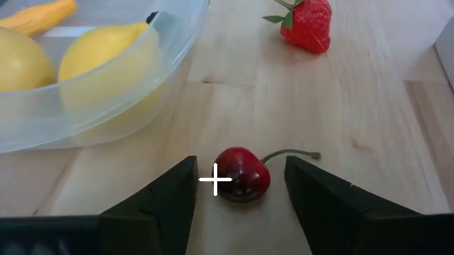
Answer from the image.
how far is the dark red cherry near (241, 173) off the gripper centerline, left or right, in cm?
left: 0.4

